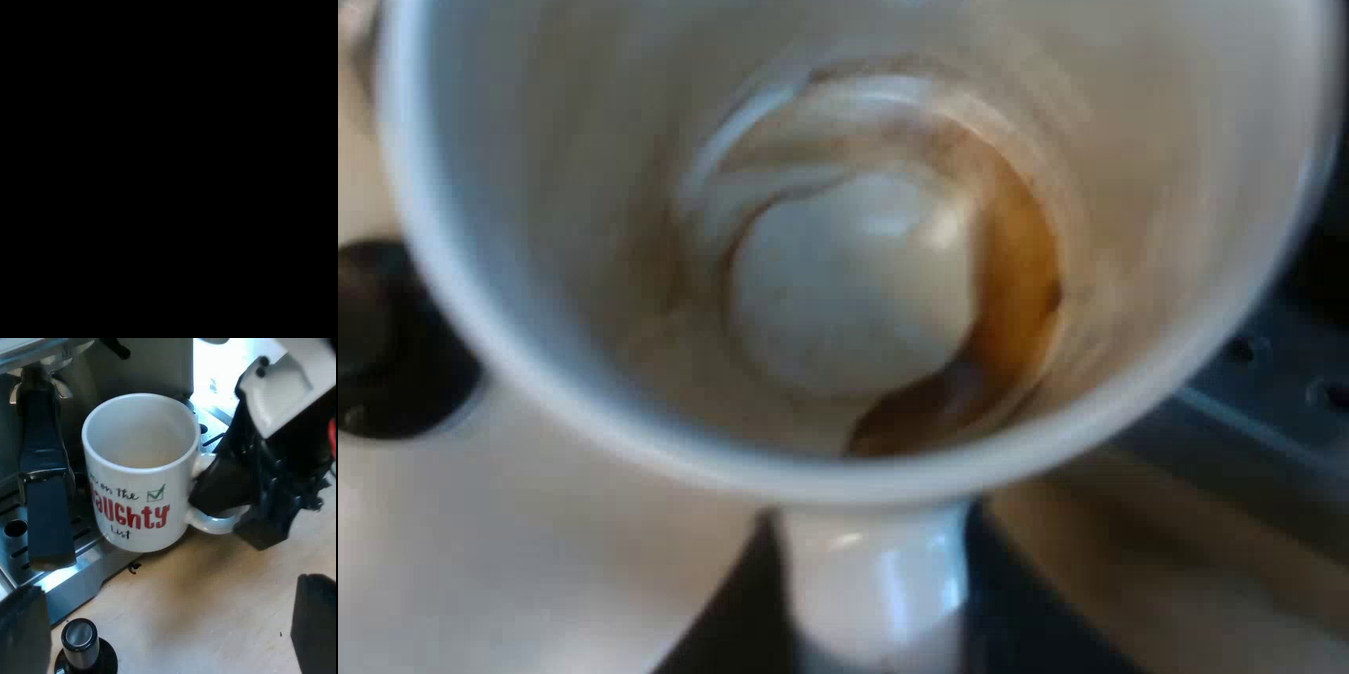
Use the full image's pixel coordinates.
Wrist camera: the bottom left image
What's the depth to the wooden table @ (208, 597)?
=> 39 centimeters
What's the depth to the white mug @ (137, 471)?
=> 26 centimeters
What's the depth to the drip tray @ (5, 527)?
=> 36 centimeters
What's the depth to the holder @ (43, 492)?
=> 21 centimeters
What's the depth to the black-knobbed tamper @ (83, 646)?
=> 28 centimeters
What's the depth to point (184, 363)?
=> 48 centimeters
